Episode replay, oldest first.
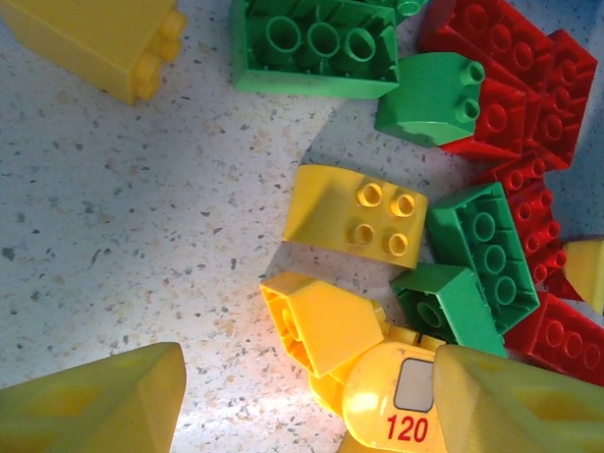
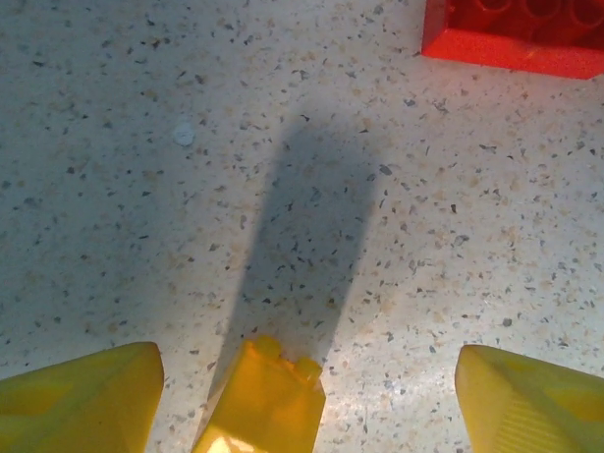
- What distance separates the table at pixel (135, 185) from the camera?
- It's 13.2 centimetres away.
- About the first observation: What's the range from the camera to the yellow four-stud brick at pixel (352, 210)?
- 14.7 centimetres.
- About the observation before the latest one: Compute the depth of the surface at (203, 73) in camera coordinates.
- Its depth is about 14.5 centimetres.
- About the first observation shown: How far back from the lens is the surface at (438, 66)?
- The camera is 15.8 centimetres from the surface at (438, 66).
